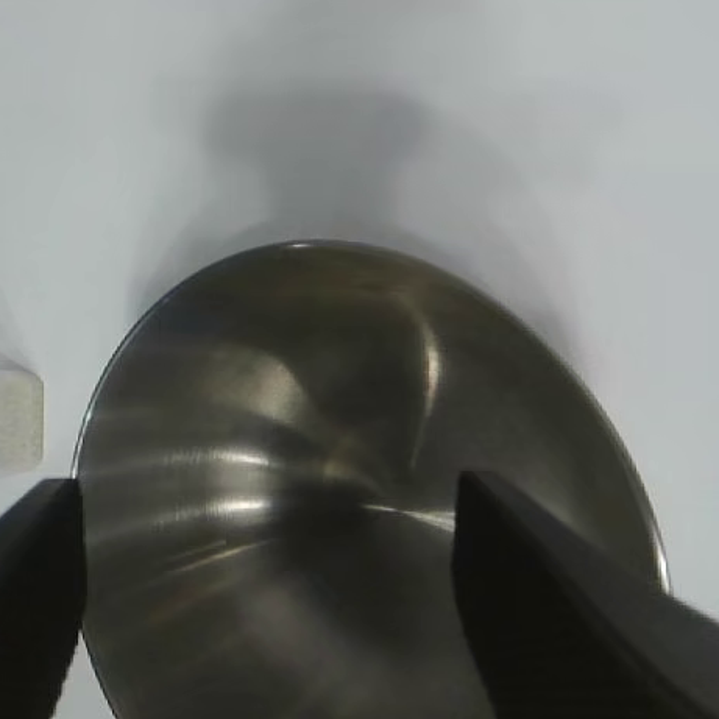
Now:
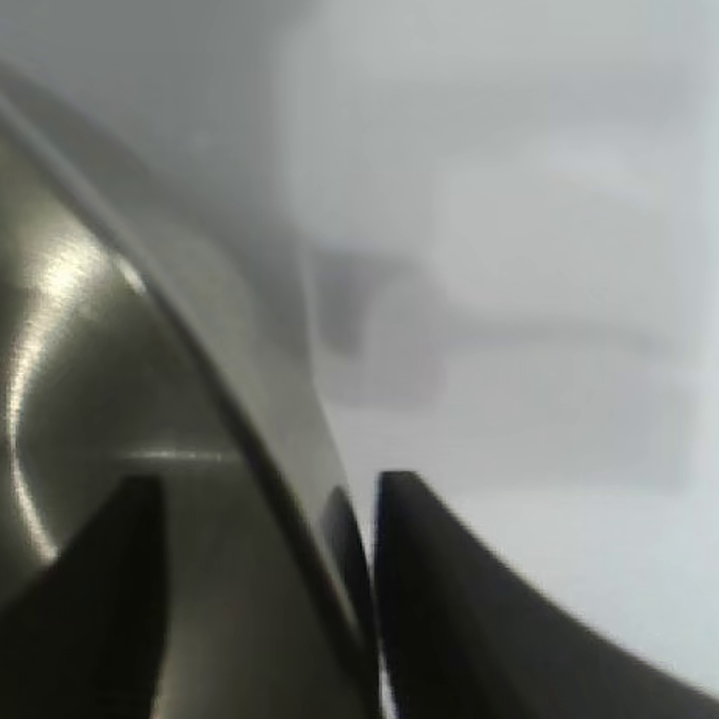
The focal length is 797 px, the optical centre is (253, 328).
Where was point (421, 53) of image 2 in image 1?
[657, 321]
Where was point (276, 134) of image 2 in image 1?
[571, 352]
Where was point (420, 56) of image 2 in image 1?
[657, 323]
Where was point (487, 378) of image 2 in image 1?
[687, 498]
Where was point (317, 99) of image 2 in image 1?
[596, 336]
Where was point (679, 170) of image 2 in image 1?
out of view
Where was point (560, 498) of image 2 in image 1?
out of view
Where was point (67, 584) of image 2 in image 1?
on the gripper
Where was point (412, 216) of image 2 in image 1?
[647, 403]
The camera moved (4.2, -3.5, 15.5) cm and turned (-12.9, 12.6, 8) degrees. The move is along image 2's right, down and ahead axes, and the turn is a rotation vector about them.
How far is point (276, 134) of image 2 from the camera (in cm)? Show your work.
Match in image 1: (571, 352)
Lens distortion: small
With the camera's turn undone = (571, 352) rotated by (12.9, -12.6, -8) degrees = (374, 143)
Disparity in x = 374 − 276 = 98 px
Pixels from centre = 374 − 253 = 121 px
Depth = (focal length × move right − pixels from centre × move ahead) / disparity = (797 × 4.2 − 121 × 15.5) / 98 = (3347.4 − 1875.5) / 98 = 1471.9 / 98 = 15.0 cm
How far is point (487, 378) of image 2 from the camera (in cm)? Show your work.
Match in image 1: (687, 498)
Lens distortion: small
With the camera's turn undone = (687, 498) rotated by (12.9, -12.6, -8) degrees = (482, 265)
Disparity in y = 265 − 378 = -113 px
Pixels from centre = 265 − 328 = -63 px
Depth = (focal length × move down − pixels from centre × move ahead) / disparity = (797 × (-3.5) − (-63) × 15.5) / (-113) = (-2789.5 − (-976.5)) / (-113) = -1813 / (-113) = 16.0 cm
